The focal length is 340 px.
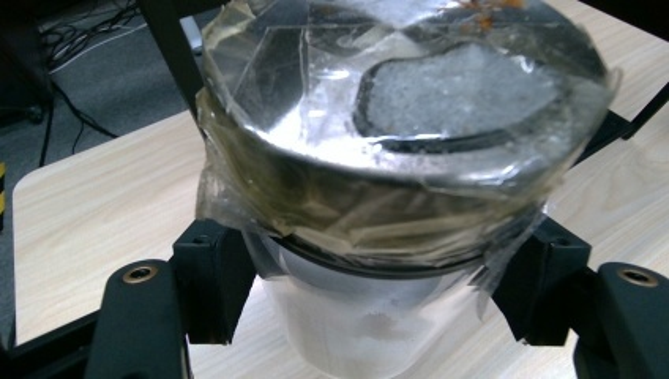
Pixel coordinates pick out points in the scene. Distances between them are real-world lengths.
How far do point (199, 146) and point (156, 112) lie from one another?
106.8 cm

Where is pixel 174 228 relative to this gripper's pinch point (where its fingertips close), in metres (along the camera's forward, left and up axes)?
(0.234, 0.173, -0.032)

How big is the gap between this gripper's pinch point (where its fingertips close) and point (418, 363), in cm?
23.5

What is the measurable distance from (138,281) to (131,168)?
380 mm

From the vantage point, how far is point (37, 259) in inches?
13.04

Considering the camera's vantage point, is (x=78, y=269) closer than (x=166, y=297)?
No

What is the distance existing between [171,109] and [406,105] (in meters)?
1.439

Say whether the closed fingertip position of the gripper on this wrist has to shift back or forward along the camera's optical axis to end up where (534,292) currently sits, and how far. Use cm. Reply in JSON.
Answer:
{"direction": "back", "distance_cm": 3.8}

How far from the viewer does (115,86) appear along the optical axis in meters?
1.414

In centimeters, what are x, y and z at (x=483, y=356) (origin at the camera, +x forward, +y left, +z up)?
(29.4, -12.8, -14.3)

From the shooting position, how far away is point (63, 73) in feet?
4.842

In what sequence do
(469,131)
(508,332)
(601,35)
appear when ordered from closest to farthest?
(469,131)
(508,332)
(601,35)

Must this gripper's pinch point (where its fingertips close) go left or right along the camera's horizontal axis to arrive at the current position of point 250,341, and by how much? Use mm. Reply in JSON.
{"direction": "left", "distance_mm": 85}

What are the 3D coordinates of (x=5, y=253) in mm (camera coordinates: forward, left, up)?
(1034, 1000, -193)

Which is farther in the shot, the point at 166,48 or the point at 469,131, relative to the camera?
the point at 166,48

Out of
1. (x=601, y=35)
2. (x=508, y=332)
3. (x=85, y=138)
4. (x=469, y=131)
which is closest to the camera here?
(x=469, y=131)

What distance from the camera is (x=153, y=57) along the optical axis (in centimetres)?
152.3

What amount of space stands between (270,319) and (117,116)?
131.4 centimetres

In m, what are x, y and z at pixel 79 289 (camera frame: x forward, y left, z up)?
(0.315, 0.237, -0.093)

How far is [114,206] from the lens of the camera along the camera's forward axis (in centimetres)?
36.2

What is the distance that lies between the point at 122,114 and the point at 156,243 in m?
1.213

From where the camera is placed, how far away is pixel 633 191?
38.8 centimetres

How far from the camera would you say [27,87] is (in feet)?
4.044

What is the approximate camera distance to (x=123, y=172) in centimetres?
38.5

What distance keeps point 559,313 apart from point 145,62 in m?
1.787

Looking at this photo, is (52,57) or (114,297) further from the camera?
(52,57)

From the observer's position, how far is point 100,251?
1.100 feet
